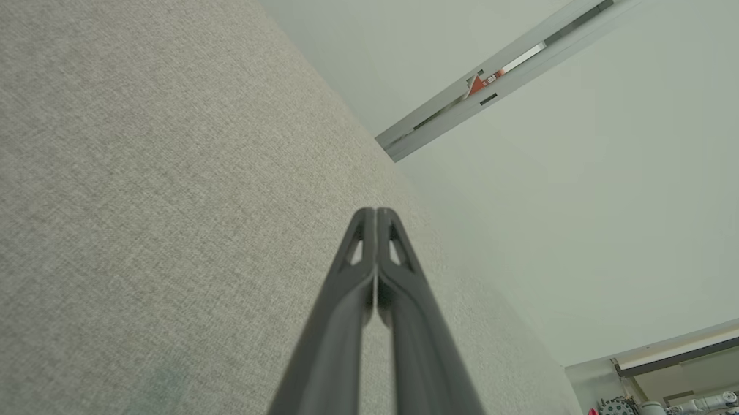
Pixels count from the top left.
The point at [13, 410] vs the point at [312, 233], which is nearer the lens? Return JSON.
Answer:
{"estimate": "point at [13, 410]"}
The point at [727, 35] vs the point at [552, 336], which is nearer the lens? Return JSON.
Answer:
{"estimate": "point at [727, 35]"}
The point at [132, 414] vs the point at [252, 8], which is nearer the lens? Return JSON.
Answer:
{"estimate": "point at [132, 414]"}
